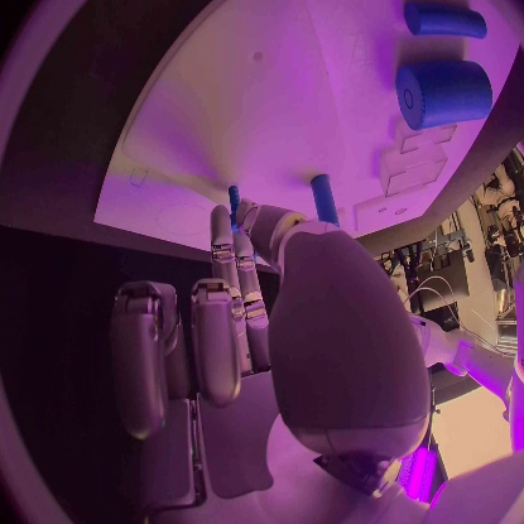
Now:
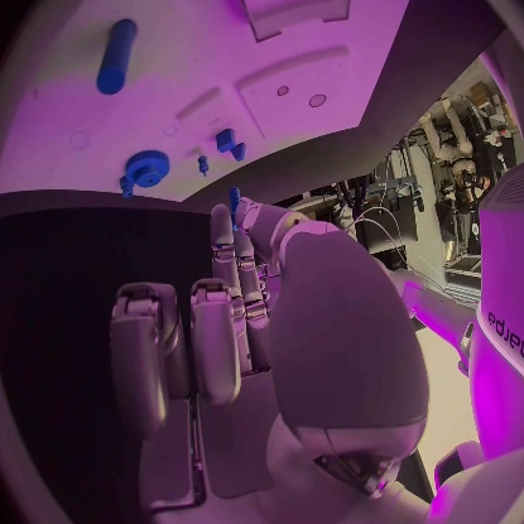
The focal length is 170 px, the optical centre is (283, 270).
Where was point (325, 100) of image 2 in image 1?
[403, 207]
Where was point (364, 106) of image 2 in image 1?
[427, 204]
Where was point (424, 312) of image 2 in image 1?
[475, 369]
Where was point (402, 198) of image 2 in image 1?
[452, 253]
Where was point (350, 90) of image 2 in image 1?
[420, 198]
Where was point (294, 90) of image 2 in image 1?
[387, 206]
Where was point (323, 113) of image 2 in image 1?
[400, 213]
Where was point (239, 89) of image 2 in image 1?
[355, 207]
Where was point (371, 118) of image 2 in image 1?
[431, 207]
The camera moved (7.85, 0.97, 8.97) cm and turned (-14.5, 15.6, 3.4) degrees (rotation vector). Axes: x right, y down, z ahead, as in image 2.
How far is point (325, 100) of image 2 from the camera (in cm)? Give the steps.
In image 1: (403, 207)
Lens distortion: too large to triangulate
Estimated depth ≈ 16.9 cm
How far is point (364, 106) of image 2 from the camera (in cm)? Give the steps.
In image 1: (427, 204)
Lens distortion: too large to triangulate
Estimated depth ≈ 19.4 cm
